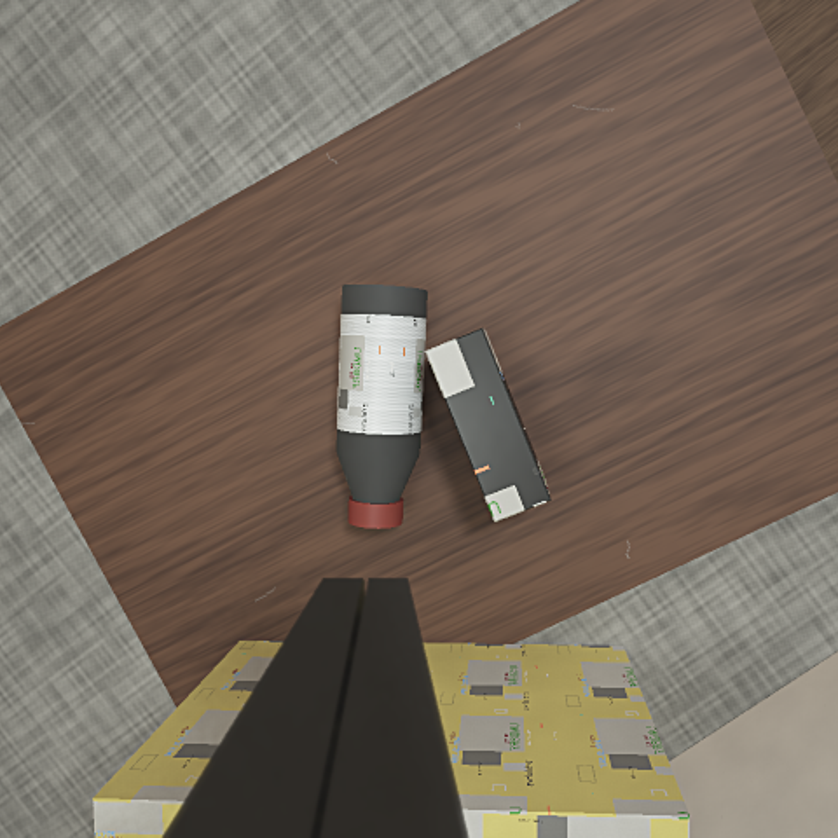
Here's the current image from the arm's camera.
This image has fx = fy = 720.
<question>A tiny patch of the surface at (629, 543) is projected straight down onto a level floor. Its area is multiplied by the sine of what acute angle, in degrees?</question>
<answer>90</answer>
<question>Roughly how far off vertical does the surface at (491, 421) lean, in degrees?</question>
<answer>90</answer>
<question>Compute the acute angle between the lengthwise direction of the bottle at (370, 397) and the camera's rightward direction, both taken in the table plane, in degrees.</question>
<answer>87</answer>
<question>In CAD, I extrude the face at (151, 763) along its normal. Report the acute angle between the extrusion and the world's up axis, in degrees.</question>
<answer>90</answer>
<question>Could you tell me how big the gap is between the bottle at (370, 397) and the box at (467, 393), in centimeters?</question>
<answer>0.4</answer>
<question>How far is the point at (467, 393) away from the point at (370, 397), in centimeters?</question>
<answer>5.2</answer>
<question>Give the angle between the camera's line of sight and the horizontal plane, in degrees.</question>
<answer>81</answer>
